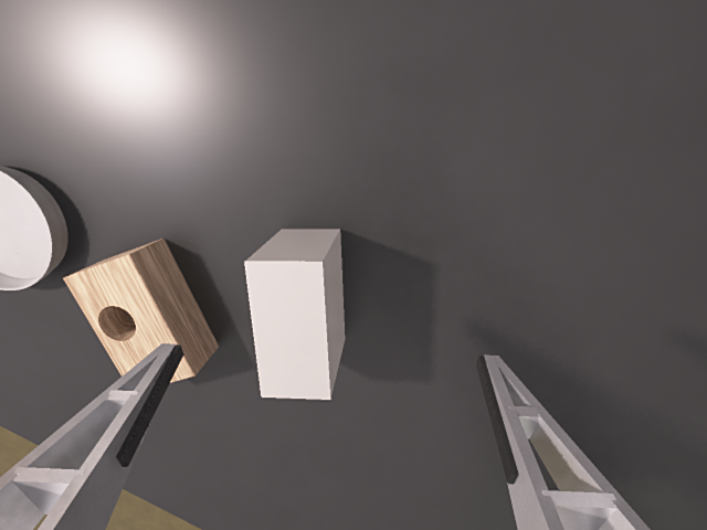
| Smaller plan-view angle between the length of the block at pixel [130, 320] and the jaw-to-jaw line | 69 deg |
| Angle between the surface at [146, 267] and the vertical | 0 deg |
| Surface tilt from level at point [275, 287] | 0 deg |
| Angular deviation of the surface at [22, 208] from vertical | 90 deg |
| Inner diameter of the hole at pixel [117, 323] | 0.023 m |
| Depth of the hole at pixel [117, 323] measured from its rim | 0.020 m |
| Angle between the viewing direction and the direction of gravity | 20 deg |
